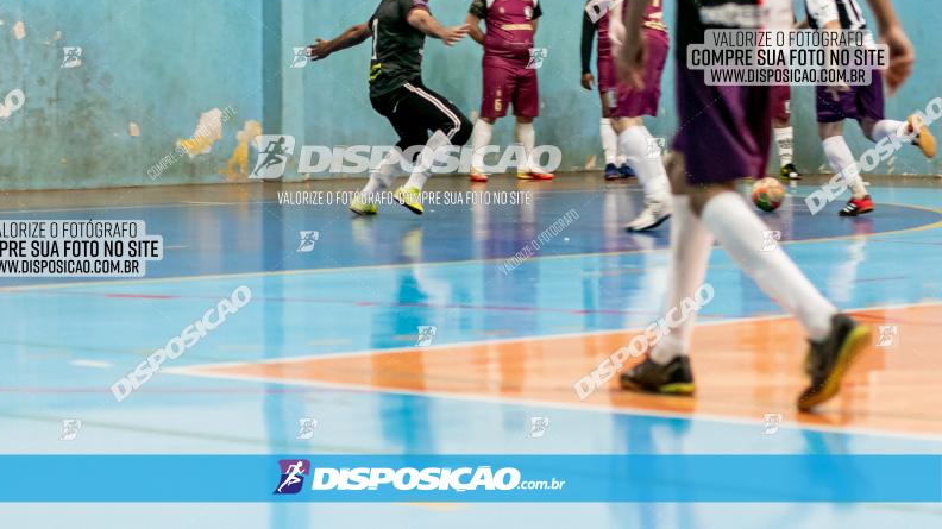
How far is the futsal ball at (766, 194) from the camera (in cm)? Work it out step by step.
Edges: (768, 177), (768, 212)
Real size: about 27.5 cm
Size in pixels = 212 - 177 = 35 px
Focal length: about 1820 px
Depth = focal length * real size / size in pixels = 1820 * 27.5 / 35 = 1430.0 cm
